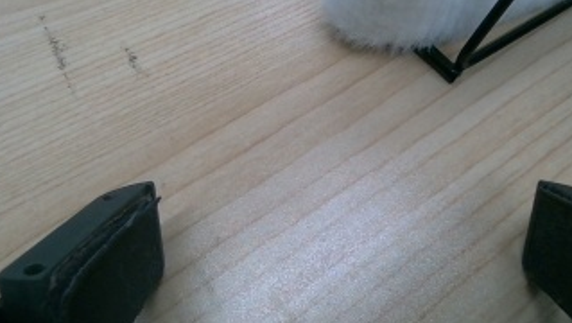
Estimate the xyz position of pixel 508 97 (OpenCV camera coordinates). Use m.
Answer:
(0.069, -0.020, 0.119)

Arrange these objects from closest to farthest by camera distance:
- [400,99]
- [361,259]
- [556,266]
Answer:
1. [556,266]
2. [361,259]
3. [400,99]

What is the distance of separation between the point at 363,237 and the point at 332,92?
0.047m

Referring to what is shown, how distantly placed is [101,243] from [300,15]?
0.105 m

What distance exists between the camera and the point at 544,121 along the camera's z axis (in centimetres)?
11.4

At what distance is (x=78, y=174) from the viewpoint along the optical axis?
0.365ft

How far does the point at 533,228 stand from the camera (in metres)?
0.081

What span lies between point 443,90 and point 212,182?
0.076 m

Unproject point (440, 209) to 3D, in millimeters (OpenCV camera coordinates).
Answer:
(41, 13, 102)

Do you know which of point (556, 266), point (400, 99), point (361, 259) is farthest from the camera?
point (400, 99)

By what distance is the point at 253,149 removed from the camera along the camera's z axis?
113mm

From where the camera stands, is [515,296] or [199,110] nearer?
[515,296]

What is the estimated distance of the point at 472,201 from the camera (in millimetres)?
103

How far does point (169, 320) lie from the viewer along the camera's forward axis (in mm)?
91

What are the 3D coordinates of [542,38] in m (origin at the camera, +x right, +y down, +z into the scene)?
(0.087, -0.042, 0.130)

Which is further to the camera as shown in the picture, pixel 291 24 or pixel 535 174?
pixel 291 24

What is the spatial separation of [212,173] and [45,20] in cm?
9.0

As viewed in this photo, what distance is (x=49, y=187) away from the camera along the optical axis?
0.110m

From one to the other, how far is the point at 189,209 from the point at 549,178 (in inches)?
3.93

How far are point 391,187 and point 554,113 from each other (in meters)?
0.058

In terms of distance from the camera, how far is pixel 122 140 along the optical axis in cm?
11.6

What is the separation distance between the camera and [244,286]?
0.310 ft
